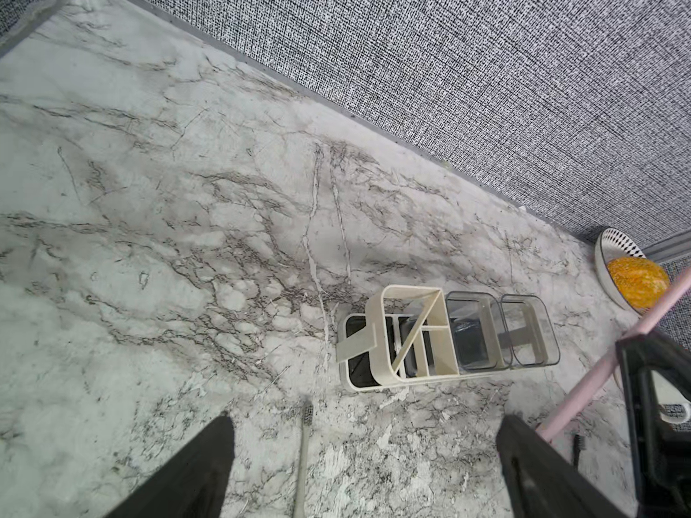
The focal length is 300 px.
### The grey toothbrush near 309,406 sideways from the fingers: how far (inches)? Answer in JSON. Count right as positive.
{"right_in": -2.1}

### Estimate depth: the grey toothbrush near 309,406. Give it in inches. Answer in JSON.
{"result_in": 11.9}

